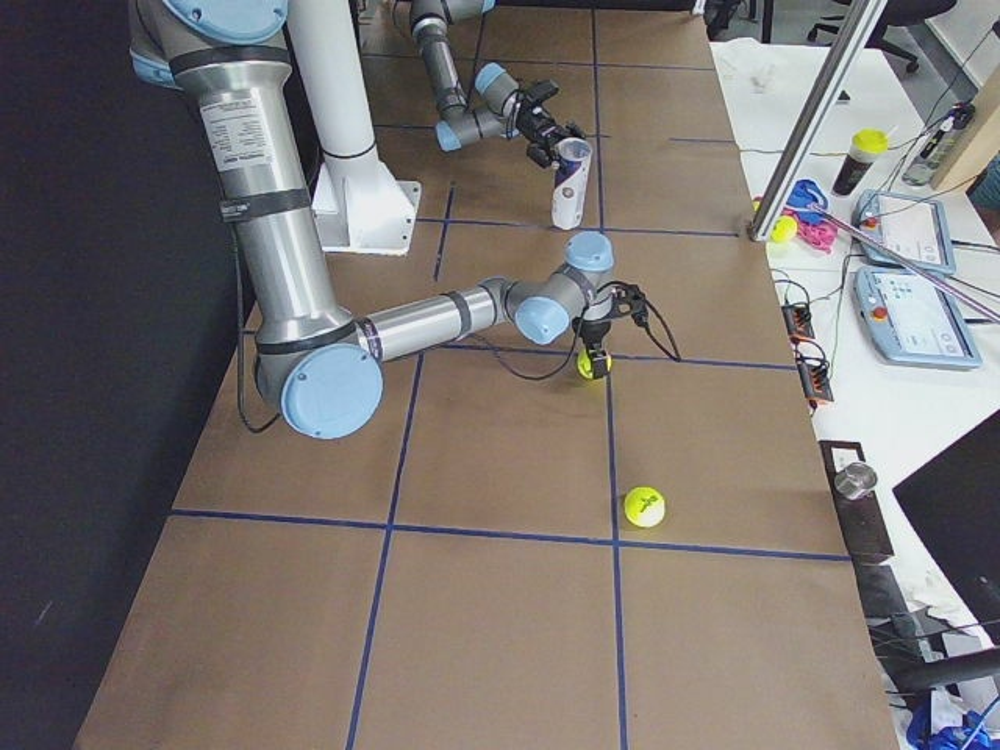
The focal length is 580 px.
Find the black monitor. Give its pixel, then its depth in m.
(955, 497), 0.878 m
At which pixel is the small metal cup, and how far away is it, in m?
(853, 482), 1.079 m
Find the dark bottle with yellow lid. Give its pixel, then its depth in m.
(866, 144), 1.563 m
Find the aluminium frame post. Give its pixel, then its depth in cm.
(858, 25), 101.9 cm
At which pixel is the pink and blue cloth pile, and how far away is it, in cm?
(808, 202), 164.2 cm
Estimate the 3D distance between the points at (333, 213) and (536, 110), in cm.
56.1
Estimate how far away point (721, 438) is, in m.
1.122
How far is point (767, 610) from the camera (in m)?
0.940
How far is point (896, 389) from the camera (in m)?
1.307
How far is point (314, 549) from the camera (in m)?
1.000
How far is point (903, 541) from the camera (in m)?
1.107
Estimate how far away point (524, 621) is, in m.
0.933
